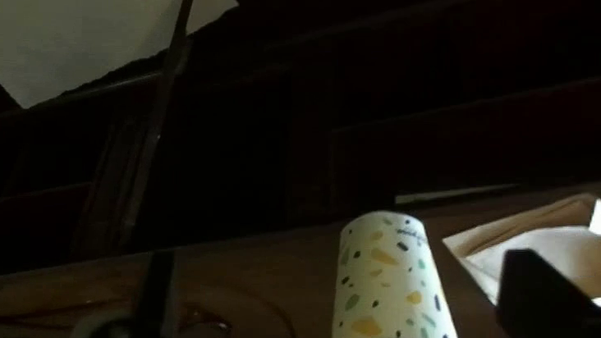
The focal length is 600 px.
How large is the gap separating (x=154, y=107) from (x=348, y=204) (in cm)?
22.4

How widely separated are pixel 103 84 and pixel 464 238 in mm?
436

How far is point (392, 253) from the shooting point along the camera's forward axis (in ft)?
1.315

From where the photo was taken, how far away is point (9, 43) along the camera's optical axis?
0.633m

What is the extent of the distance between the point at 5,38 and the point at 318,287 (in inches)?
16.86

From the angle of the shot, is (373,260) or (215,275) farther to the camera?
(215,275)

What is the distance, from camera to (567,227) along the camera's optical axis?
0.422m

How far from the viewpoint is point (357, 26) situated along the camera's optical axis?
61.8 centimetres

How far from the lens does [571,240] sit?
438mm

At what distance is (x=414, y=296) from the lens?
377mm

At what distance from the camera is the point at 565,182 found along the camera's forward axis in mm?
428

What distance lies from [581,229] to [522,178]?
171mm

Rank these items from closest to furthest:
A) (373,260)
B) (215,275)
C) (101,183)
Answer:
1. (373,260)
2. (215,275)
3. (101,183)

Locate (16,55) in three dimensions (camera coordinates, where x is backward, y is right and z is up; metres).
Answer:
(-0.643, -0.315, 0.127)

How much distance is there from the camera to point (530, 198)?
425 millimetres

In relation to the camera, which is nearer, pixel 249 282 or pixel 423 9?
pixel 249 282

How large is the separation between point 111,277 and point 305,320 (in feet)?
0.605

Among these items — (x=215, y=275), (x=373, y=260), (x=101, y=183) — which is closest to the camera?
(x=373, y=260)

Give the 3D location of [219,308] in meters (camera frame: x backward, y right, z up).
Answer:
(-0.545, -0.075, -0.129)

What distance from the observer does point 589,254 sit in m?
0.452

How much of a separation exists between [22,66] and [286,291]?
39.7cm

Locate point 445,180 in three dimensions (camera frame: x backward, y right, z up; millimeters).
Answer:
(-592, 135, -11)

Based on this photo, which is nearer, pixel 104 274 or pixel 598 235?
pixel 598 235
